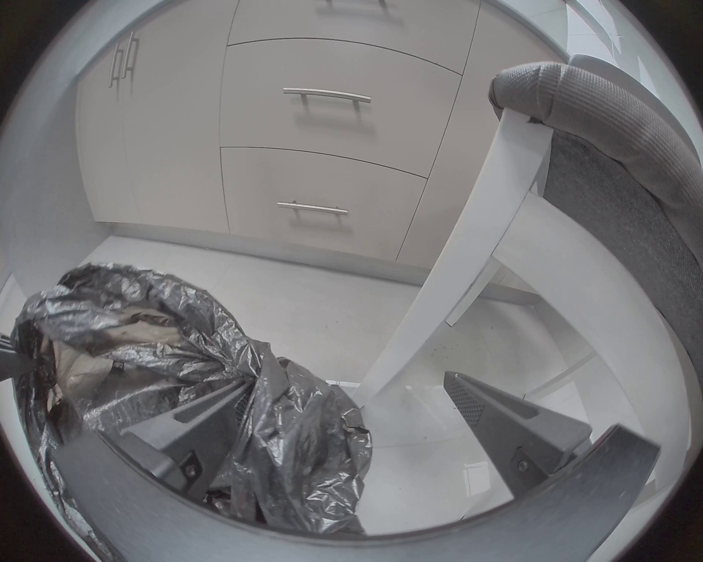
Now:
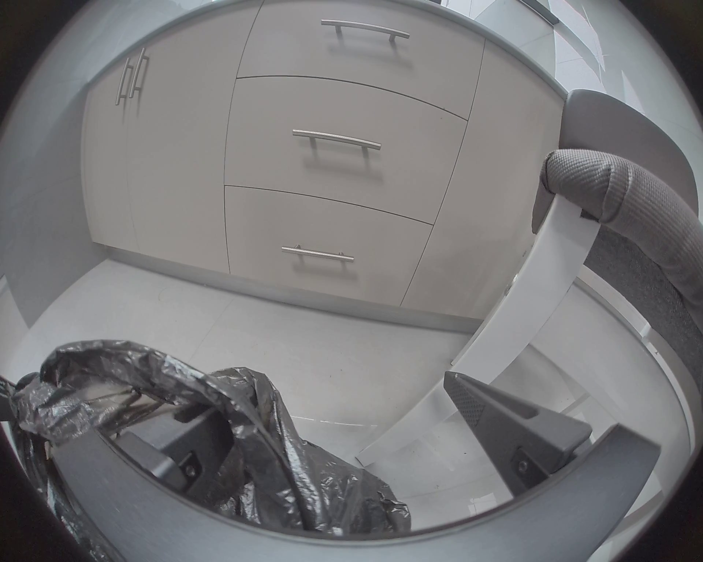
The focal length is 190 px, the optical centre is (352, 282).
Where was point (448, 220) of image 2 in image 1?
[443, 174]
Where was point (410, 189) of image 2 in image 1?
[403, 142]
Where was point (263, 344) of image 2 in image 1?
[263, 299]
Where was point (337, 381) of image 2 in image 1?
[333, 332]
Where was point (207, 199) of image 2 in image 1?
[204, 163]
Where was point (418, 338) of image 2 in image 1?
[414, 296]
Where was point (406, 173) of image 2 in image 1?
[398, 126]
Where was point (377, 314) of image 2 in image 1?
[374, 270]
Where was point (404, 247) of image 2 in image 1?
[398, 200]
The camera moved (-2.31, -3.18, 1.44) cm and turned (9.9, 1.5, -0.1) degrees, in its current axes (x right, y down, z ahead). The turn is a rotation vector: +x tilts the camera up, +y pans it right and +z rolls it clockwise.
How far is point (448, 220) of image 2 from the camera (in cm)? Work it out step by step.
In image 1: (443, 174)
Lens distortion: too large to triangulate
Estimated depth: about 36.6 cm
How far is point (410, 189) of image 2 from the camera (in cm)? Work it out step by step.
In image 1: (403, 142)
Lens distortion: too large to triangulate
Estimated depth: about 33.7 cm
